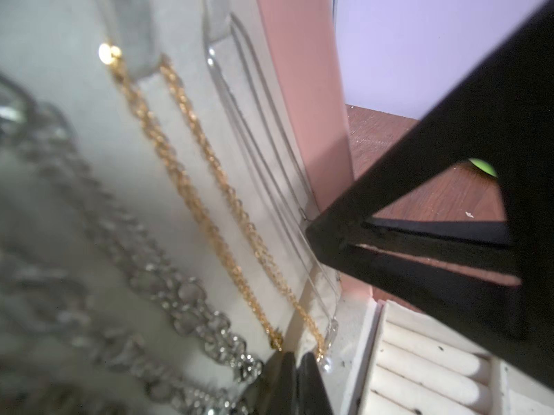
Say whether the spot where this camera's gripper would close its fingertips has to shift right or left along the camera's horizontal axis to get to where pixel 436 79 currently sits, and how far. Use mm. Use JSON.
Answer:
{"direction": "right", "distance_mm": 293}

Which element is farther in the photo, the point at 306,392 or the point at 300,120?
the point at 300,120

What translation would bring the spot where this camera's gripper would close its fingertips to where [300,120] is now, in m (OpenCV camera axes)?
(0.002, -0.088, 0.001)

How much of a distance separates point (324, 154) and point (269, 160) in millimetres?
28

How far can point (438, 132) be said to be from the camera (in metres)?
0.050

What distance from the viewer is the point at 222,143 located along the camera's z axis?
72mm

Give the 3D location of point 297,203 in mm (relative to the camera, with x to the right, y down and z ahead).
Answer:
(9, -1, 101)

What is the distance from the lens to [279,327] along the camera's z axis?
0.328 ft

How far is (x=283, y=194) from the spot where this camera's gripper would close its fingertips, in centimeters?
6.1

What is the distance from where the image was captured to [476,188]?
29.4cm

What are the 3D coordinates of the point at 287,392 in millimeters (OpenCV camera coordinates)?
(3, 53, 67)

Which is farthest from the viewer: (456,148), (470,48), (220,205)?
(470,48)

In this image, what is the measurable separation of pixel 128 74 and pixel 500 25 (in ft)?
1.760

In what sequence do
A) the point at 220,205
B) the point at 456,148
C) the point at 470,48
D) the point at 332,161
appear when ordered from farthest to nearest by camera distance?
the point at 470,48
the point at 332,161
the point at 220,205
the point at 456,148

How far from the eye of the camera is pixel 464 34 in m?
0.379

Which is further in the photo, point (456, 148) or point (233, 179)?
point (233, 179)

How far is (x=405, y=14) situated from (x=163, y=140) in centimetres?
52.9

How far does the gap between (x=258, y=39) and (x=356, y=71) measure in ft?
1.689

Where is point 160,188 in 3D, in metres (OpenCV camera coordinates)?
(-0.029, -0.004, 0.061)

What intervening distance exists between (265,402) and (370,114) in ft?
1.571

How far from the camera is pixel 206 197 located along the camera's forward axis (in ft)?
0.231

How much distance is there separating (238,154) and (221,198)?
0.014 m

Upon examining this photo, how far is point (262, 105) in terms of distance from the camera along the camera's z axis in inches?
3.18

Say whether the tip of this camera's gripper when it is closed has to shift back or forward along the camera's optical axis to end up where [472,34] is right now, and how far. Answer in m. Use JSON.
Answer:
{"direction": "forward", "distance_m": 0.282}

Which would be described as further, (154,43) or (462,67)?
(462,67)

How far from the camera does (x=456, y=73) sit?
40.9 centimetres

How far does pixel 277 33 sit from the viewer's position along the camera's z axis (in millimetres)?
78
